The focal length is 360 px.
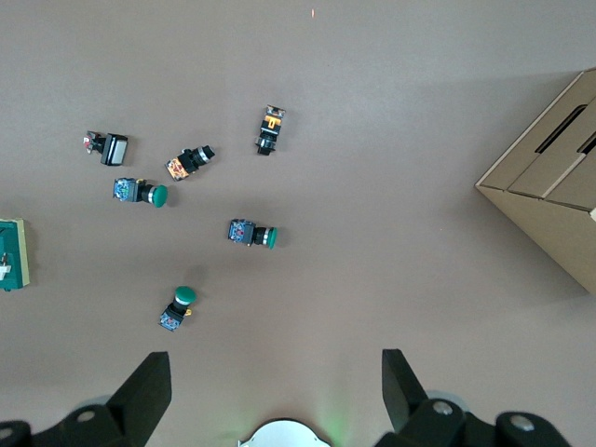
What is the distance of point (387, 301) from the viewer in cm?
66.2

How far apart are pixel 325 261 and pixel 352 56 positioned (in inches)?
13.49

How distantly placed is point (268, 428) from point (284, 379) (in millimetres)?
105

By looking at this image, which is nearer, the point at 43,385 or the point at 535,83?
the point at 535,83

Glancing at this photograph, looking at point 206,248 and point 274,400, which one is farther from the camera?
point 274,400

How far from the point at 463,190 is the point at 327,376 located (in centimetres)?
42.8

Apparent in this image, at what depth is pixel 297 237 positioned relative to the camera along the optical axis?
63.4cm

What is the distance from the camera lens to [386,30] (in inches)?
22.07

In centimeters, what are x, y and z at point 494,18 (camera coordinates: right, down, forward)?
(30.2, -32.3, 55.7)

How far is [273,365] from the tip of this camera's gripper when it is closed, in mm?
569

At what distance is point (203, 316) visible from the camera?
0.667 m

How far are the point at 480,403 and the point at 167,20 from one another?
893 mm

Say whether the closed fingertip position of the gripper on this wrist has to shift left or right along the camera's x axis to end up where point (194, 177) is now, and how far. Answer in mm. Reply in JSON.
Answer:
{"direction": "left", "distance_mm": 169}

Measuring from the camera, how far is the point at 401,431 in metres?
0.092

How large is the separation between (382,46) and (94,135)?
48.2cm

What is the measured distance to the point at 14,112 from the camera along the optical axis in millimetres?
586

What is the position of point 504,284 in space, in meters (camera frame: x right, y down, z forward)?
(0.374, 0.109, 0.655)

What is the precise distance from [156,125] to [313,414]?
0.616 m

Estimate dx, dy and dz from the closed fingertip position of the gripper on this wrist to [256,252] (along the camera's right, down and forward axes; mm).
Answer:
(-66, -10, 476)

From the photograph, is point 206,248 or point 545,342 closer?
point 206,248

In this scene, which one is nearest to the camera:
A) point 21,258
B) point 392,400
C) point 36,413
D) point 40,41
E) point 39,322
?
point 392,400

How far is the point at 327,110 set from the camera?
587 millimetres

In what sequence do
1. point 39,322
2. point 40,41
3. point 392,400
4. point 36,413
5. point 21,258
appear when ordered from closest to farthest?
1. point 392,400
2. point 40,41
3. point 21,258
4. point 39,322
5. point 36,413

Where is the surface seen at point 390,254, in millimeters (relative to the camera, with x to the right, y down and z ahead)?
(161, 53, 642)

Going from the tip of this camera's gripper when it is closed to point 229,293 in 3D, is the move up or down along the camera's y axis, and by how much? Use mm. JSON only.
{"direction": "down", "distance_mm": 66}

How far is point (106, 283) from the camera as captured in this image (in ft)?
2.141

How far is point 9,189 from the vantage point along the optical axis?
614 mm
